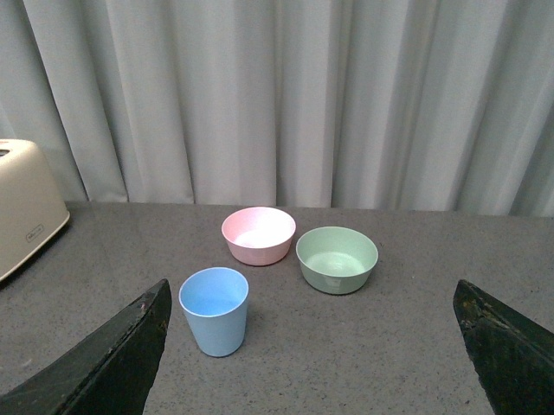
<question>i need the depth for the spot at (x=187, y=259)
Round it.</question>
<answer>57 cm</answer>
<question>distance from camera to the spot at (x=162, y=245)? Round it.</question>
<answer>60 cm</answer>
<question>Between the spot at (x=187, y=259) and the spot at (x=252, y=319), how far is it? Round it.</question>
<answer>17 cm</answer>
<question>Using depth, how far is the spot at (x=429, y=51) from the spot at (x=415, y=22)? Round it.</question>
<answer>7 cm</answer>
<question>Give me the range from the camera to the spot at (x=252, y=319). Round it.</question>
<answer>46 cm</answer>
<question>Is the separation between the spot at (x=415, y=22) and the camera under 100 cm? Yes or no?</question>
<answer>Yes</answer>
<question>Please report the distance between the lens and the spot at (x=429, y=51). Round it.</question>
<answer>59 cm</answer>
